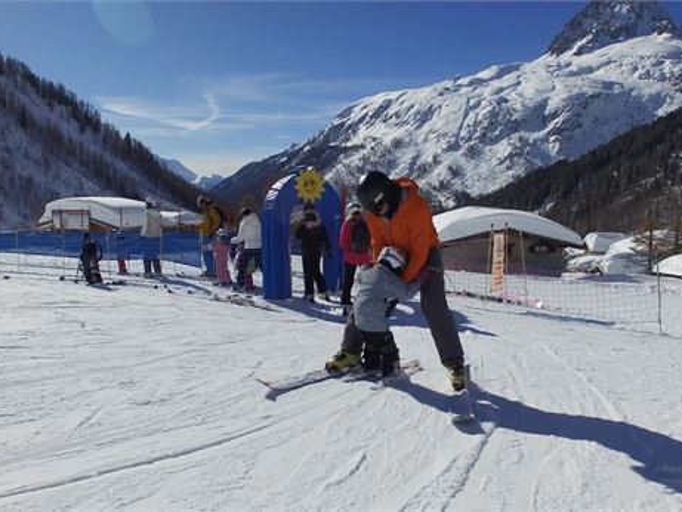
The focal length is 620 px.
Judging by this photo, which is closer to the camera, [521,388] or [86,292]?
[521,388]

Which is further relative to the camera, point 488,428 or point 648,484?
point 488,428

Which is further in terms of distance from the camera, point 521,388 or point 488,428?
point 521,388

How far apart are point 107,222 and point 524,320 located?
5590 centimetres

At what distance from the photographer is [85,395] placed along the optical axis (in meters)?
4.46

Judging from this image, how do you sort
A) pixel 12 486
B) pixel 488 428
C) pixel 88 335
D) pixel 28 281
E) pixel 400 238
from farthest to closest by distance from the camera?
pixel 28 281 → pixel 88 335 → pixel 400 238 → pixel 488 428 → pixel 12 486

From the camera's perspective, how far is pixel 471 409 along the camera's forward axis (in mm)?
4255

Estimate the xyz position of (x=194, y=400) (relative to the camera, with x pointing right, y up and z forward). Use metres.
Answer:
(-1.05, -1.03, 4.42)

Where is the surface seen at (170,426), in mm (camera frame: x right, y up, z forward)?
(-1056, -1062, 3836)

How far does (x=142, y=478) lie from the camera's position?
3.07 m

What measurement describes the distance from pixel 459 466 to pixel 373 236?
2.07 meters

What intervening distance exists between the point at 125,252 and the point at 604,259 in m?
53.5

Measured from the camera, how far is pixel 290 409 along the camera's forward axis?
428 centimetres

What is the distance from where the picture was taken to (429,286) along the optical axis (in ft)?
15.4

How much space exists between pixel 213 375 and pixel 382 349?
4.71 feet

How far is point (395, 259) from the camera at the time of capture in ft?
14.9

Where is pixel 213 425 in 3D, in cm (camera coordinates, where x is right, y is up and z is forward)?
(-80, -106, 388)

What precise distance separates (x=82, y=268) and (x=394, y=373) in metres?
11.9

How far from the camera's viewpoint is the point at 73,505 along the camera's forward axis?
2.77 m

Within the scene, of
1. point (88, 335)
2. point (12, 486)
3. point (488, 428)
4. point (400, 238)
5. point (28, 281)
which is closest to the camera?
point (12, 486)

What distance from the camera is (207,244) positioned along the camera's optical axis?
652 inches

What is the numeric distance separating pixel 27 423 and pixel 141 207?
6429 cm

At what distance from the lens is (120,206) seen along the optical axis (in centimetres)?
6110
